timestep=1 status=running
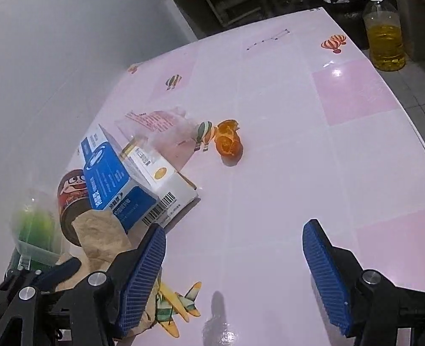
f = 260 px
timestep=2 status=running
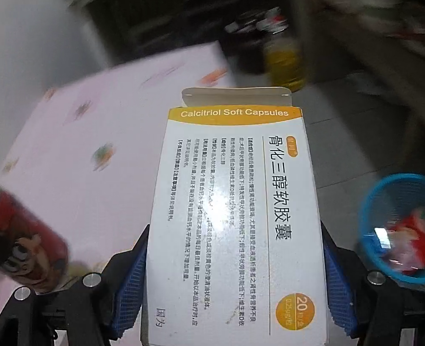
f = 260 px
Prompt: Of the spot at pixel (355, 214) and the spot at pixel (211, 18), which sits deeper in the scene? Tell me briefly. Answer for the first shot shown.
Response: The spot at pixel (211, 18) is farther.

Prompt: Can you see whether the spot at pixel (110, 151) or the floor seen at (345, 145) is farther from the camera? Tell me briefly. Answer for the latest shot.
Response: The floor seen at (345, 145), I'd say.

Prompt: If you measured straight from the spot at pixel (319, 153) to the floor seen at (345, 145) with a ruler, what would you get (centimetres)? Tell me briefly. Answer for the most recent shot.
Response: Best guess: 9.9 cm.

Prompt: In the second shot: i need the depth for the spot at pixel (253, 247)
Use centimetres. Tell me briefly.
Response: 9.7 cm from the camera.

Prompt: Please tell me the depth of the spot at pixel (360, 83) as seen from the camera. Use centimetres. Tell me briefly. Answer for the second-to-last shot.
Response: Looks like 22.6 cm.

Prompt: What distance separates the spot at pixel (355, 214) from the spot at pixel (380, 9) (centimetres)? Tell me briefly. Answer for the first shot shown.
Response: Close to 98.3 cm.

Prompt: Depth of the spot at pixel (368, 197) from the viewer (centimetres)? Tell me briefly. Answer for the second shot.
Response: Roughly 47.5 cm from the viewpoint.

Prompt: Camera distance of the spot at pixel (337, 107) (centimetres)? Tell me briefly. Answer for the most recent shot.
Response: I'd say 96.5 cm.

